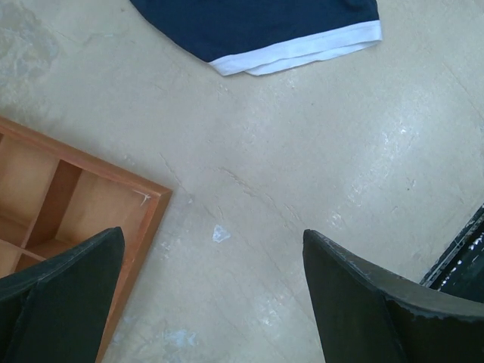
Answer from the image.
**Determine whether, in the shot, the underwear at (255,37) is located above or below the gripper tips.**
Above.

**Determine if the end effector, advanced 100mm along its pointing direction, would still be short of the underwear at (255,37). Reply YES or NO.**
YES

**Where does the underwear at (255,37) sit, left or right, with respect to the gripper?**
Right.

